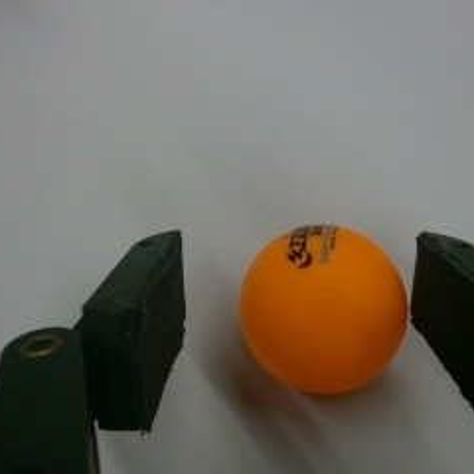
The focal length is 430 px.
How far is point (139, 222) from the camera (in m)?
0.135
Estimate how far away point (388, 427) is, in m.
0.111
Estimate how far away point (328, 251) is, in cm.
9.1
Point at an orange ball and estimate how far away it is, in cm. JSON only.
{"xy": [324, 293], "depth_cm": 8.8}
